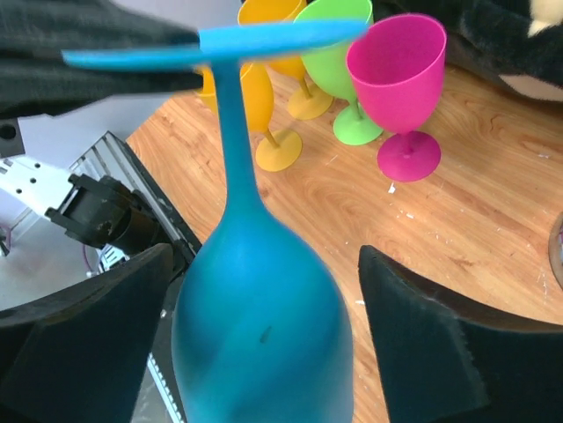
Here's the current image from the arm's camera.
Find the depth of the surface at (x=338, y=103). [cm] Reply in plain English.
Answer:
The surface at (x=338, y=103) sits 51.0 cm from the camera.
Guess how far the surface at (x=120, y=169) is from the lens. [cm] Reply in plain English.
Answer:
From the lens, the surface at (x=120, y=169) is about 64.3 cm away.
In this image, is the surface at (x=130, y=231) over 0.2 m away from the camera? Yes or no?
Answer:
yes
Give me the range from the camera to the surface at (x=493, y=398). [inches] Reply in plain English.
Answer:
The surface at (x=493, y=398) has a depth from the camera of 2.4 in.
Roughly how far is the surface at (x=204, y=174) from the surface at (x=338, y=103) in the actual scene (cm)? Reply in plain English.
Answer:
The real-world distance between the surface at (x=204, y=174) and the surface at (x=338, y=103) is approximately 23.6 cm.
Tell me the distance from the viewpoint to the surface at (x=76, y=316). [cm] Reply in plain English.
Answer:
The surface at (x=76, y=316) has a depth from the camera of 8.1 cm.
